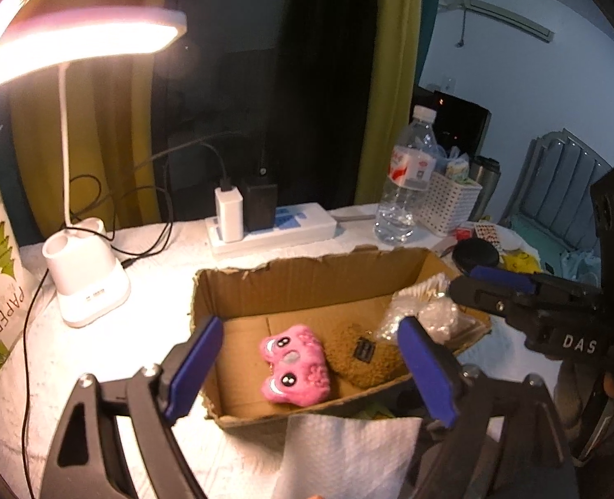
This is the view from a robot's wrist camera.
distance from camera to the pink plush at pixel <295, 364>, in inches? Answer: 7.2
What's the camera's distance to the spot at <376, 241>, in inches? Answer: 15.8
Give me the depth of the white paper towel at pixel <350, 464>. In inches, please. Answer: 4.3
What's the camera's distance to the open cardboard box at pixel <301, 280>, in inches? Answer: 9.4
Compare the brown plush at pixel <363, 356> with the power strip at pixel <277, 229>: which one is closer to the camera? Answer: brown plush
